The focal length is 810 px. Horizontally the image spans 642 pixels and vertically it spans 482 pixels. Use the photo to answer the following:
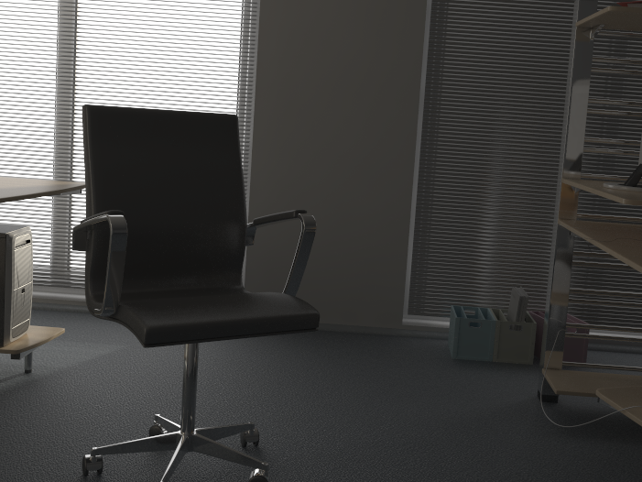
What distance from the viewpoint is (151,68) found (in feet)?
13.6

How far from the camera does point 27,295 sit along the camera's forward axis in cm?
319

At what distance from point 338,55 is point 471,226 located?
107cm

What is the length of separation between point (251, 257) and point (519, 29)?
1.73 metres

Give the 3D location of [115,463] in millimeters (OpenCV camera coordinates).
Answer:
(-604, 655, 2473)

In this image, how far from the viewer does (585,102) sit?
119 inches

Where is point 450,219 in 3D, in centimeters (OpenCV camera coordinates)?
(65, -11, 404)

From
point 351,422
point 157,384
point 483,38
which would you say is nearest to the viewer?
point 351,422

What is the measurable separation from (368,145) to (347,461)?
5.93 feet

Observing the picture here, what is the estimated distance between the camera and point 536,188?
3987mm

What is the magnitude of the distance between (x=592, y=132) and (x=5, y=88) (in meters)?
2.92

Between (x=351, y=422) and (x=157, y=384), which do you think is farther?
(x=157, y=384)

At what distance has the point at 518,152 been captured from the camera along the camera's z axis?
13.0 ft

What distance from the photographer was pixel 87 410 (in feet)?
9.44

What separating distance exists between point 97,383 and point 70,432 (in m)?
0.47

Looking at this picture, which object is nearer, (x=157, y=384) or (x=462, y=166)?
(x=157, y=384)

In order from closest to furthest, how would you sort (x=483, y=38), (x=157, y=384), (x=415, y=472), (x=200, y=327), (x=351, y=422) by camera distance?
(x=200, y=327) → (x=415, y=472) → (x=351, y=422) → (x=157, y=384) → (x=483, y=38)

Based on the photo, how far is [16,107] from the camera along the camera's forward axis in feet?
13.9

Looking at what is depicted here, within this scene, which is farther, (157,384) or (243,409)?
(157,384)

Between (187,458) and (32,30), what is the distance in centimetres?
261

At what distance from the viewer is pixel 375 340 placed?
3.95 metres

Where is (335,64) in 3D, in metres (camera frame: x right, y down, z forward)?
(0.07, -0.85, 3.90)

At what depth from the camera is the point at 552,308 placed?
10.3 ft
